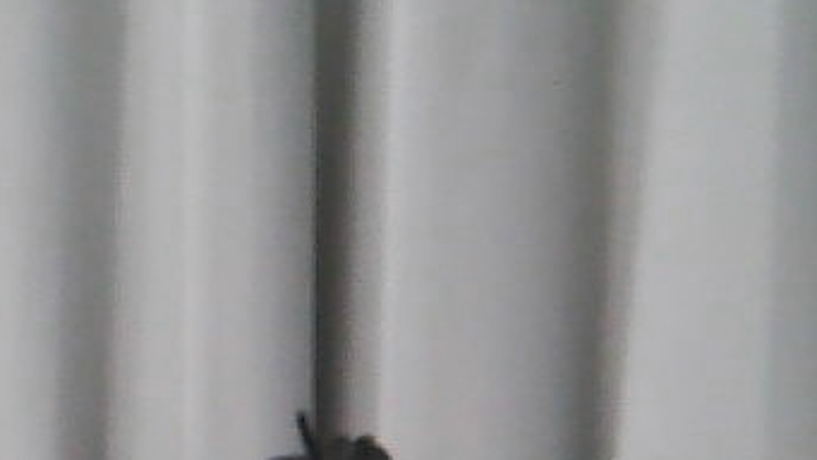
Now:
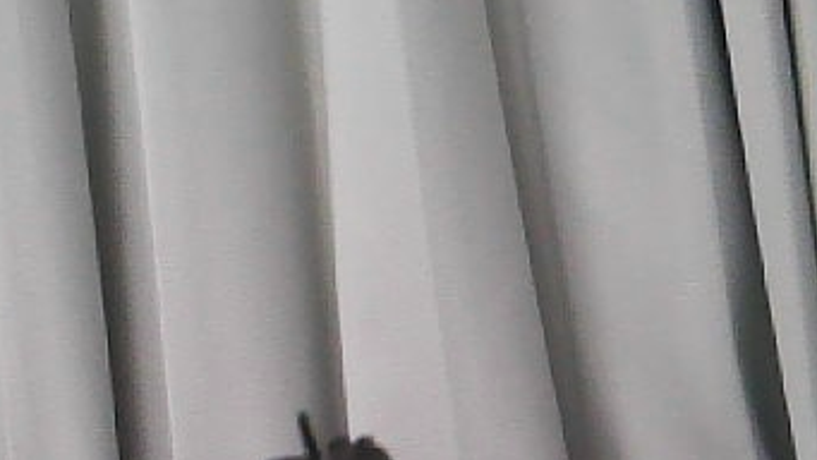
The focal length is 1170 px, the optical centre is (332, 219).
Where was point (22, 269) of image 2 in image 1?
[220, 390]
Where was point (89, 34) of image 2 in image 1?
[331, 110]
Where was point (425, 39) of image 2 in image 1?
[789, 216]
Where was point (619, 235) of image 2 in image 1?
out of view
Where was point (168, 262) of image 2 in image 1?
[396, 421]
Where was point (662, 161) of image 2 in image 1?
out of view
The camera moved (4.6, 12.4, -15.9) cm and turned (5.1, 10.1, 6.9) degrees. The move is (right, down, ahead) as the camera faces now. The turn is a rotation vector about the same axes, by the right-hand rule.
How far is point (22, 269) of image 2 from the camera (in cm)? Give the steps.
Match in image 1: (220, 390)
Lens distortion: small
With the camera's turn undone = (220, 390) rotated by (-5.1, -10.1, -6.9) degrees = (32, 531)
Shift in y = 531 - 269 = 262 px
Pixels from centre = 531 - 219 = 312 px
Depth = (focal length * move down - pixels from centre * move ahead) / shift = (1170 * 12.4 - 312 * (-15.9)) / 262 = (14508 - (-4960.8)) / 262 = 19468.8 / 262 = 74.3 cm
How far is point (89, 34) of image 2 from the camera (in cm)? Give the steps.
Match in image 1: (331, 110)
Lens distortion: small
With the camera's turn undone = (331, 110) rotated by (-5.1, -10.1, -6.9) degrees = (116, 227)
Shift in y = 227 - 34 = 193 px
Pixels from centre = 227 - 219 = 8 px
Depth = (focal length * move down - pixels from centre * move ahead) / shift = (1170 * 12.4 - 8 * (-15.9)) / 193 = (14508 - (-127.2)) / 193 = 14635.2 / 193 = 75.8 cm
